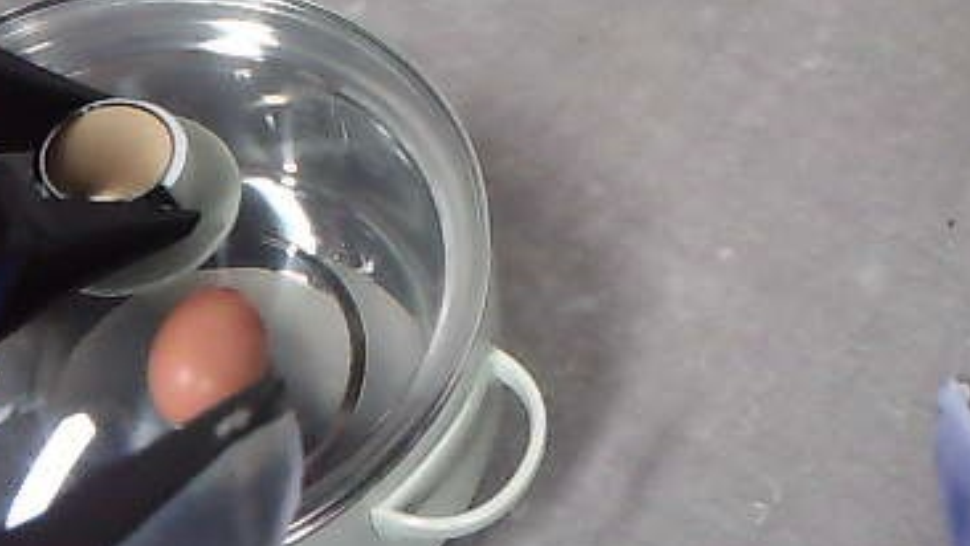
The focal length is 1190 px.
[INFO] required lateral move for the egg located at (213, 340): Left
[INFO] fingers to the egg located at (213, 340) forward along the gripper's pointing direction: 28.5 cm
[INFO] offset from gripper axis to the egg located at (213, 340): Left: 15.3 cm, down: 14.9 cm
